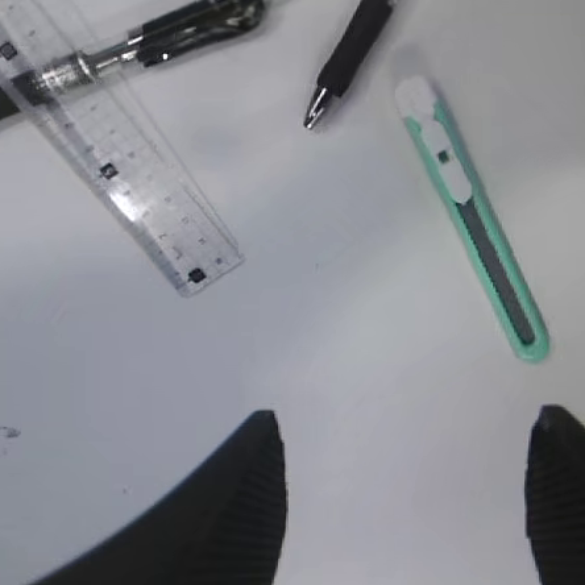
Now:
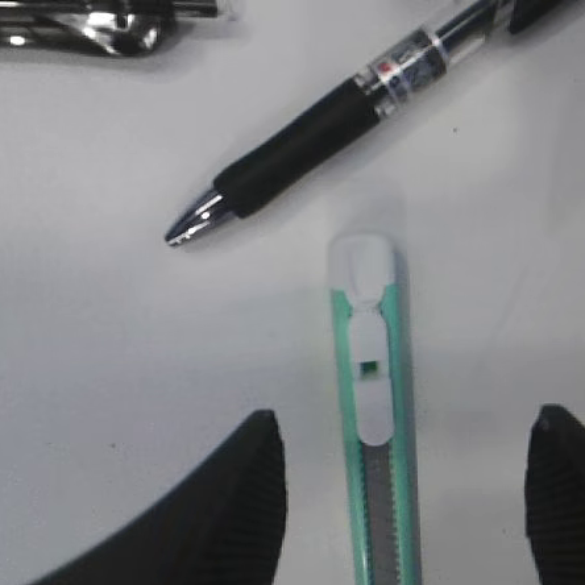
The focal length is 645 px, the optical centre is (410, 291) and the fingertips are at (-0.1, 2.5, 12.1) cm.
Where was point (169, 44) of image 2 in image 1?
[264, 16]
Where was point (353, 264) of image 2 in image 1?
[410, 97]
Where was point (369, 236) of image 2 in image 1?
[413, 77]
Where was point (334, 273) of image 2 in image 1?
[401, 108]
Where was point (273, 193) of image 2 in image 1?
[352, 73]
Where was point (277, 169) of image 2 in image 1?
[349, 56]
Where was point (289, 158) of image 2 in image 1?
[354, 47]
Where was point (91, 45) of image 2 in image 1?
[228, 31]
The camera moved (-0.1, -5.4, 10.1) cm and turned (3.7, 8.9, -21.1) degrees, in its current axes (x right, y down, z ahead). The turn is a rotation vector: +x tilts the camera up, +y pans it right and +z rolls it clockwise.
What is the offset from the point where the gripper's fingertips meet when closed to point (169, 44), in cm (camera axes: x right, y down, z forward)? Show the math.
Same point in image 1: (264, 16)
Lens distortion: small
Without the rotation = (264, 16) rotated by (-3.7, -8.9, 21.1) degrees = (267, 2)
Shift in x = 267 − 169 = 98 px
Pixels from centre = 267 − 410 = -143 px
Depth = (focal length × move right − pixels from centre × move ahead) / shift = (645 × (-0.1) − (-143) × 10.1) / 98 = (-64.5 − (-1444.3)) / 98 = 1379.8 / 98 = 14.1 cm
Right of the camera = (x − centre x) × depth / focal length = (169 − 410) × 14.1 / 645 = -5.3 cm
Down from the camera = (y − centre y) × depth / focal length = (44 − 291) × 14.1 / 645 = -5.4 cm
Offset = (right, down, depth) − fingertips = (-5.3, -5.4, 14.1) − (-0.1, 2.5, 12.1) = (-5.2, -7.9, 2.0) cm
Would closing now pinch that exact spot? no
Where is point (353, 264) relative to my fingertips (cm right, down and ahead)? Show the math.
Same point in image 1: (410, 97)
Lens distortion: small
Without the rotation = (410, 97) rotated by (-3.7, -8.9, 21.1) degrees = (374, 135)
Shift in y = 135 − 264 = -129 px
Pixels from centre = 135 − 291 = -156 px
Depth = (focal length × move down − pixels from centre × move ahead) / shift = (645 × (-5.4) − (-156) × 10.1) / (-129) = (-3483 − (-1575.6)) / (-129) = -1907.4 / (-129) = 14.8 cm
Right of the camera = (x − centre x) × depth / focal length = (353 − 410) × 14.8 / 645 = -1.3 cm
Down from the camera = (y − centre y) × depth / focal length = (264 − 291) × 14.8 / 645 = -0.6 cm
Offset = (right, down, depth) − fingertips = (-1.3, -0.6, 14.8) − (-0.1, 2.5, 12.1) = (-1.2, -3.1, 2.7) cm
Would closing now pinch that exact spot? no
